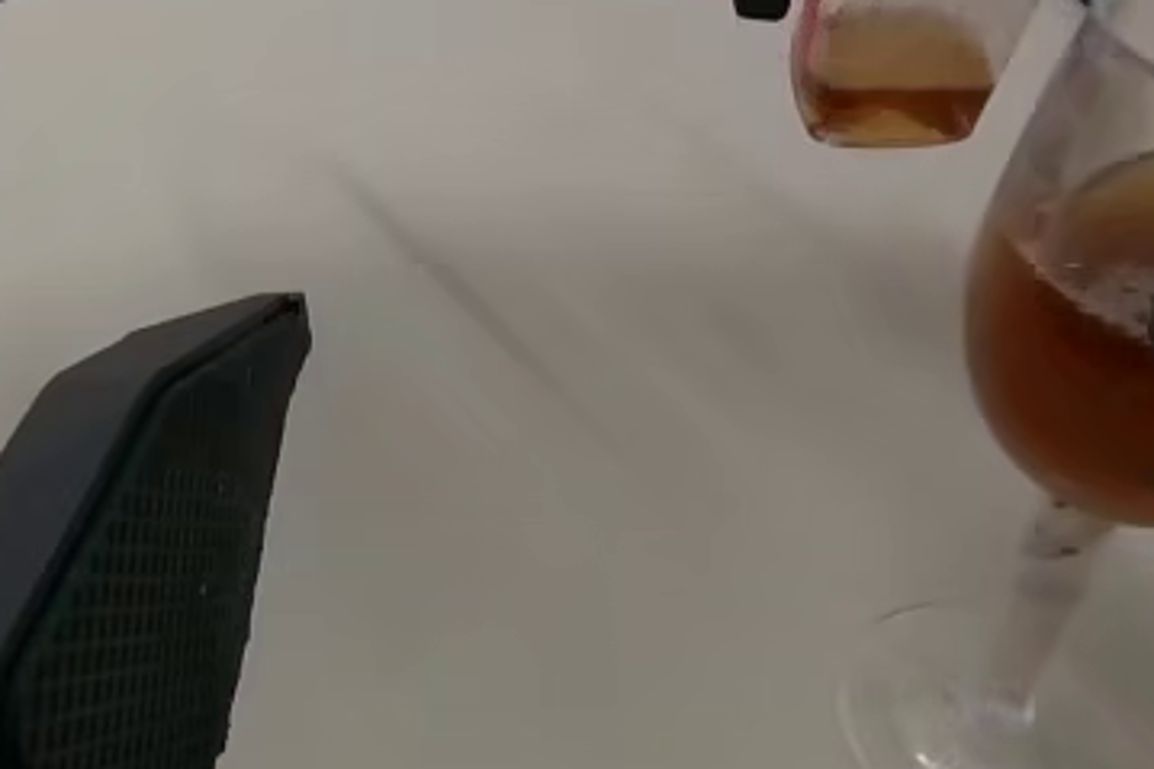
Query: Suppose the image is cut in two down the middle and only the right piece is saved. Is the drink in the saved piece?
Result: yes
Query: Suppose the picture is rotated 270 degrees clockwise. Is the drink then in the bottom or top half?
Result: top
